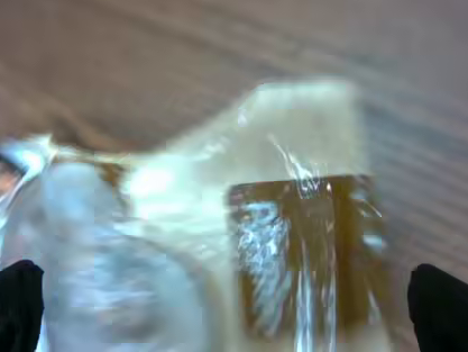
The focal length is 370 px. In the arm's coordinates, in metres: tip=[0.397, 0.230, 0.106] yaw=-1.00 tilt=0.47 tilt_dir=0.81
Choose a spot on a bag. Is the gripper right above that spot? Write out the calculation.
Bag: pixel (217, 229)
Where the gripper would land: (259, 215)
Gap right in the image ~ -0.023 m
Gap up in the image ~ -0.009 m
Image right, in the arm's axes = (cos(yaw), sin(yaw)) = (cos(-1.00), sin(-1.00)) = (0.540, -0.841)
Image up, in the arm's axes = (-sin(yaw), cos(yaw)) = (0.841, 0.540)
Move = gap right * image right + gap up * image up = -0.023 * (0.540, -0.841) + (-0.009) * (0.841, 0.540) = (-0.020, 0.014) m
New position = tip + move = (0.397, 0.230) + (-0.020, 0.014) = (0.377, 0.244) m
Distance to move = sqrt((-0.020)**2 + 0.014**2) = 0.024 m
Lined up (within 0.02 m)? 0.024 >= 0.02, so no
